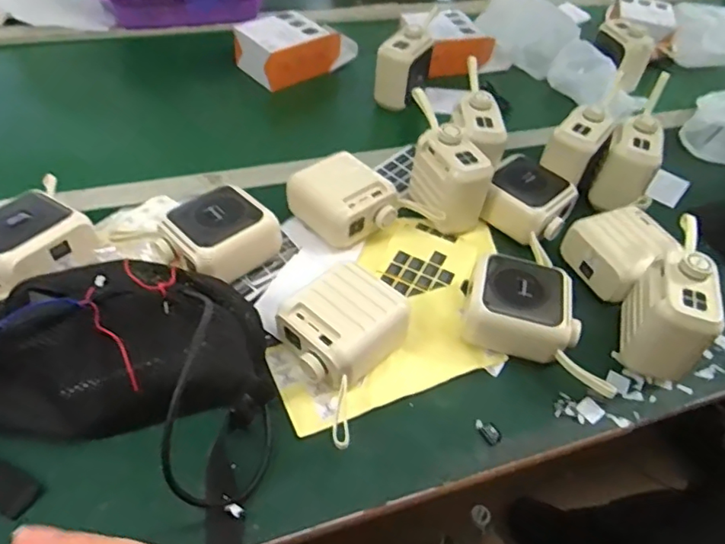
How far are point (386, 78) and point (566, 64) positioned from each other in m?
0.300

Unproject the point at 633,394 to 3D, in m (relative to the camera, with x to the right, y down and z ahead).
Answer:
(0.246, 0.111, 0.490)

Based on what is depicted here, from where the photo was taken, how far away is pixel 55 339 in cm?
40.3

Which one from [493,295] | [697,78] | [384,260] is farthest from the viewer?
[697,78]

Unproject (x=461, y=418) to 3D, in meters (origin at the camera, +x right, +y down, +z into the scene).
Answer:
(0.085, 0.125, 0.459)

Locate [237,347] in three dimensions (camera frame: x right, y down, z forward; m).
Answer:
(-0.101, 0.060, 0.433)

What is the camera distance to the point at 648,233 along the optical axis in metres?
0.555

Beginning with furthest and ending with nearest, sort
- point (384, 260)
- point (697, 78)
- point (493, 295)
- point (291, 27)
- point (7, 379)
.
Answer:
point (697, 78), point (291, 27), point (384, 260), point (493, 295), point (7, 379)

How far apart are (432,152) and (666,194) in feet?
1.086

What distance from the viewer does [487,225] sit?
2.047 feet

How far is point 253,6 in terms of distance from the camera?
933 millimetres

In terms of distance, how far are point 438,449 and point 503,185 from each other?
0.300 metres

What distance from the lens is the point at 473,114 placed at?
0.621m

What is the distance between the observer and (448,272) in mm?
568

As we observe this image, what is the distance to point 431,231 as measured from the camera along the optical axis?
24.06 inches

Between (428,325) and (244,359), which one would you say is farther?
(428,325)

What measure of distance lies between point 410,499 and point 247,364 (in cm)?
16.5

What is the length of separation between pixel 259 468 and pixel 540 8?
85.5cm

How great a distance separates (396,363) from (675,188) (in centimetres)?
47.6

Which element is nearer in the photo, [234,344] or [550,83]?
[234,344]

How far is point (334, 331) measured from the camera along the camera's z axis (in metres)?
0.441

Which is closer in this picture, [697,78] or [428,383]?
[428,383]

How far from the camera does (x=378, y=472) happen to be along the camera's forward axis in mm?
432
